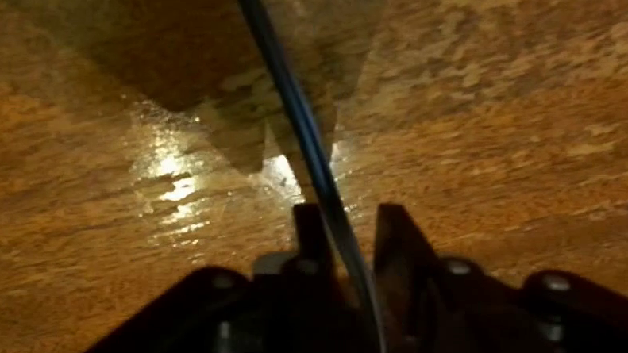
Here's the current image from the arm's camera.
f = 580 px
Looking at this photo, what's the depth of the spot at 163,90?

177 millimetres or so.

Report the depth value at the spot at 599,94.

It's 220 millimetres away.

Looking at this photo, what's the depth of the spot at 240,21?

It's about 174 millimetres away.

